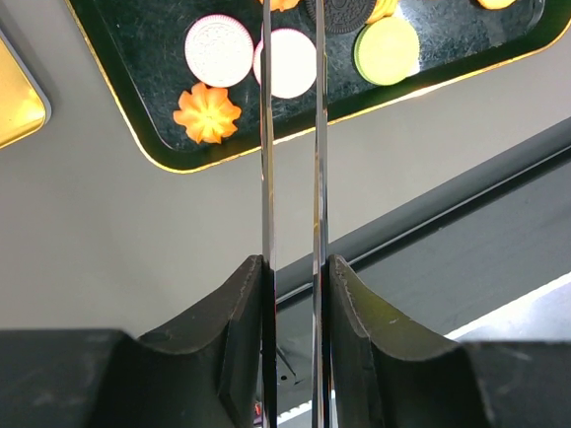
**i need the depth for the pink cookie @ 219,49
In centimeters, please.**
25.3 cm

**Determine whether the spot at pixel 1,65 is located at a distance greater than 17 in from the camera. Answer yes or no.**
no

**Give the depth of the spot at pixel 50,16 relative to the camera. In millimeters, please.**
246 mm

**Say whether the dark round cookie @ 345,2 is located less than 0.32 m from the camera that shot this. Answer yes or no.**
yes

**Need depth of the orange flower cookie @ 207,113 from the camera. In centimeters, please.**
26.9 cm

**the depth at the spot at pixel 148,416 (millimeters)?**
42 mm

